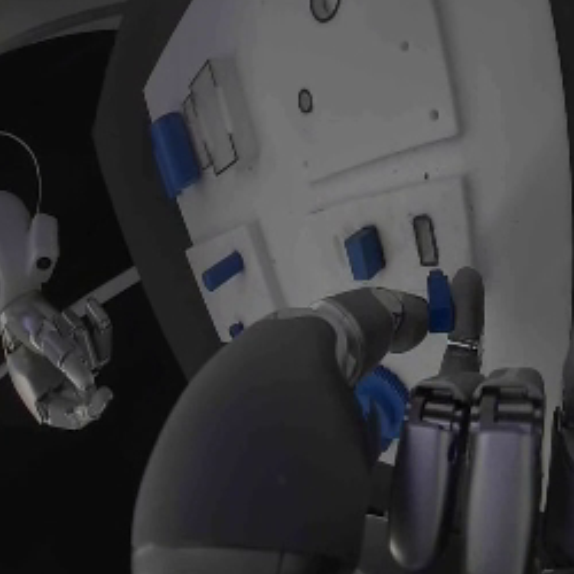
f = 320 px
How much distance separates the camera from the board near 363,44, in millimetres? 138 millimetres
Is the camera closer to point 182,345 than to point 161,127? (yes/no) no
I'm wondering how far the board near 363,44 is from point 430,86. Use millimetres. 40 millimetres
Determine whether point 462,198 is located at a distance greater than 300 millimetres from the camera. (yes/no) no
